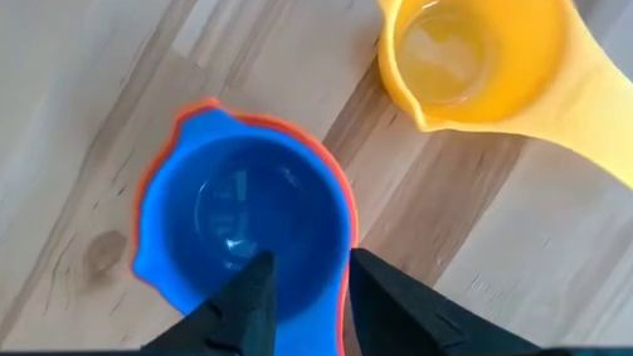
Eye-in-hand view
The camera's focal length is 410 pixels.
### Turn the image a quarter turn anticlockwise: which of the blue cup near (243, 196) or the yellow measuring cup near (495, 63) is then nearer the left-hand edge?
the yellow measuring cup

### In pixel coordinates where y counts downward from the top row, which of the yellow measuring cup near (495, 63) or the blue cup near (243, 196) has the larger y value?
the blue cup

### A mislabeled point sits on the yellow measuring cup near (495, 63) although it was supposed to mark the blue cup near (243, 196). Is the mistake an offset to the left or right?
right

### If the blue cup near (243, 196) and the yellow measuring cup near (495, 63) traded places, would the yellow measuring cup near (495, 63) end up to the left or right of the blue cup near (243, 196)?
left

